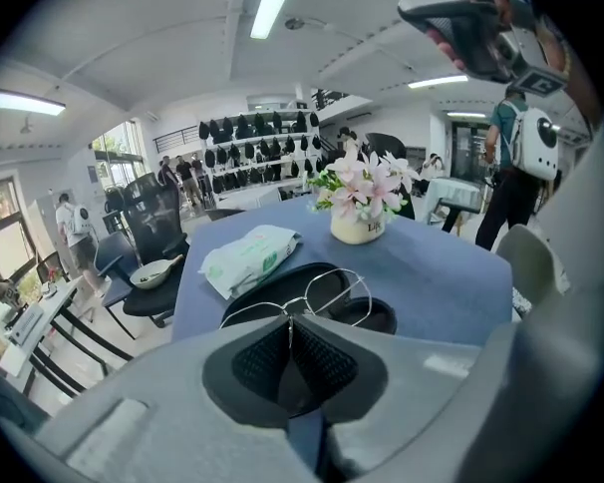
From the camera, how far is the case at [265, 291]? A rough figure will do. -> Roughly 218 mm.
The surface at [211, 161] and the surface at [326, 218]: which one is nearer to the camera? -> The surface at [326, 218].
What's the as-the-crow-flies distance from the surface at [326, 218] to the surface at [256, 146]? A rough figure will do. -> Roughly 2424 mm.
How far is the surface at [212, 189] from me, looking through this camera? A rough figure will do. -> Roughly 2054 mm.
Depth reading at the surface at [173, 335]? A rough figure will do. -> Roughly 160 mm.
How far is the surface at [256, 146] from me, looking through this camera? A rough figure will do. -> Roughly 2186 mm.
